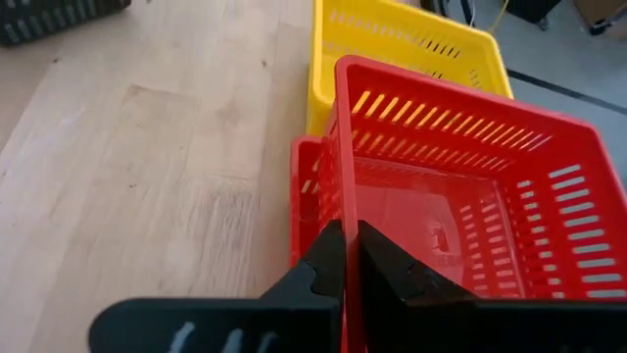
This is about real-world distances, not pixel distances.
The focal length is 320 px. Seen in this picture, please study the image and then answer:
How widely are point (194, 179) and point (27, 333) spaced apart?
0.103 m

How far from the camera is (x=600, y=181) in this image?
6.26 inches

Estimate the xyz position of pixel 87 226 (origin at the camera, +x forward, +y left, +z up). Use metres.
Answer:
(0.167, 0.120, -0.025)

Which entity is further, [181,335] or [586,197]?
[586,197]

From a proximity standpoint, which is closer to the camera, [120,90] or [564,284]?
[564,284]

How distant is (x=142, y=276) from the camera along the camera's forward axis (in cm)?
16.6

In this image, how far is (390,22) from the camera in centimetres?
24.2

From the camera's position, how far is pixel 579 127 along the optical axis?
16.6cm

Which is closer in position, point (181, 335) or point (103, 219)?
point (181, 335)

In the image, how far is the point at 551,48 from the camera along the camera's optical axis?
2.176 meters

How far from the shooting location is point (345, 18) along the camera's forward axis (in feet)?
0.791

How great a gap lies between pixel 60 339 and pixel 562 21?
3.332 meters

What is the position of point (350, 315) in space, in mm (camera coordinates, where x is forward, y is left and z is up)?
(85, -10, -36)

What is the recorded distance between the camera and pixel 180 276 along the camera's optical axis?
171 mm

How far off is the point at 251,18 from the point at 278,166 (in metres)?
0.142

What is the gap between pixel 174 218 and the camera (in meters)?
0.183

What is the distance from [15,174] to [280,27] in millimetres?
213

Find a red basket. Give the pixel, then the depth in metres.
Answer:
(460, 186), 0.202 metres
